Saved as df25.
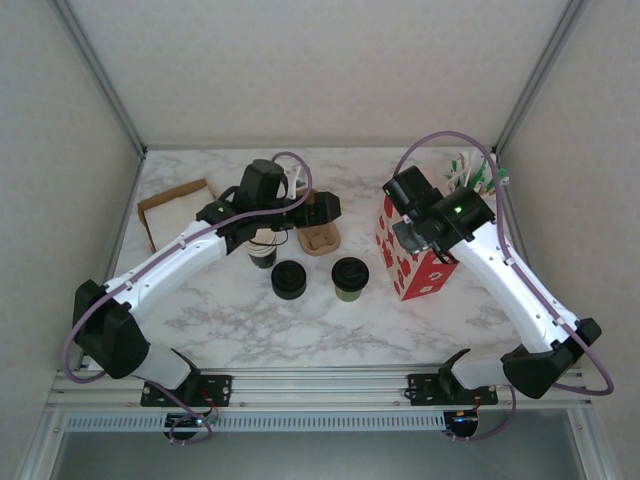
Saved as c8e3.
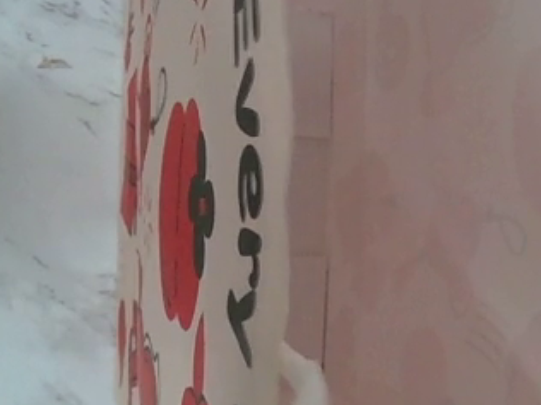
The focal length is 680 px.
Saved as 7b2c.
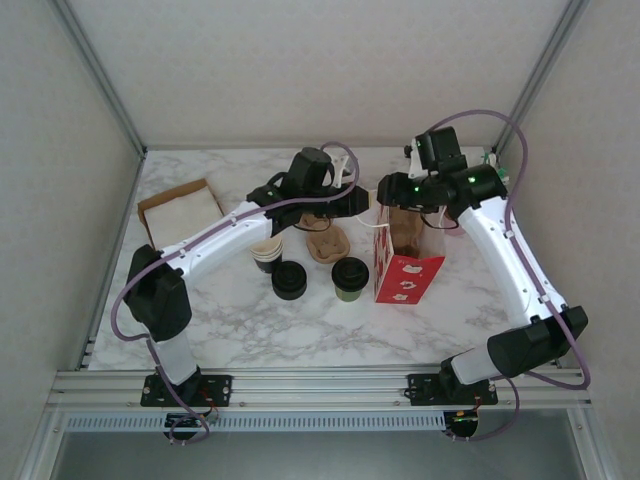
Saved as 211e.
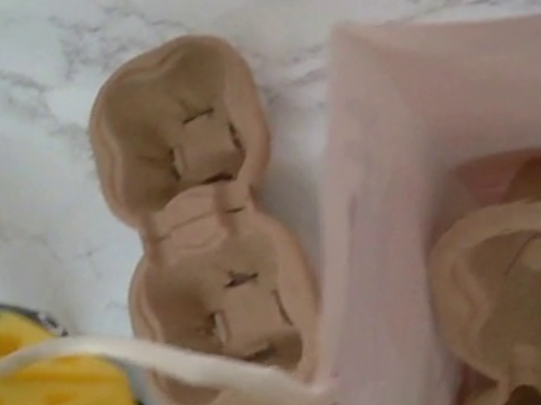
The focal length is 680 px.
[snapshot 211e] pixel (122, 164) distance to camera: 39.9 cm
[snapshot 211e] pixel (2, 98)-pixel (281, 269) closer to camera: Pixel (281, 269)
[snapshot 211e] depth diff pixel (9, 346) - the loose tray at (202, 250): -22.6 cm
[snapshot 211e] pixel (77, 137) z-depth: 47.9 cm
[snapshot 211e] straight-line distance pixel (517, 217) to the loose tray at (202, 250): 20.6 cm
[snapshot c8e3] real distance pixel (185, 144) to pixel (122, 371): 19.6 cm
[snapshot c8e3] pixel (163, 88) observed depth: 18.4 cm
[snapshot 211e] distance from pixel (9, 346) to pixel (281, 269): 21.2 cm
